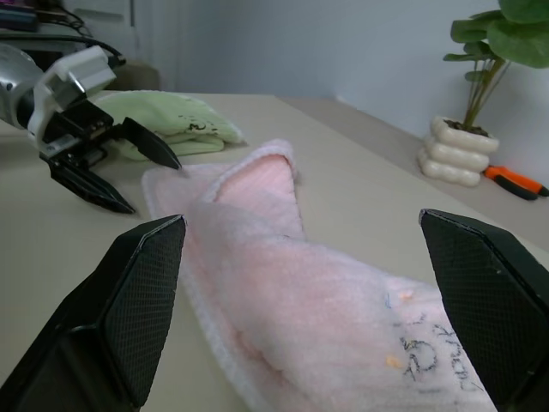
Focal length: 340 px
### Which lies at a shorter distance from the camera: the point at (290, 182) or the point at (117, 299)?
That would be the point at (117, 299).

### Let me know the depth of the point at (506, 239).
Around 0.072 m.

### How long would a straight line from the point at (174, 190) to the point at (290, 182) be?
approx 0.125 m

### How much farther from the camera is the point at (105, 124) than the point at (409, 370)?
It's 0.130 m farther away.

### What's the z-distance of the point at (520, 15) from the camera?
It's 0.396 m away.

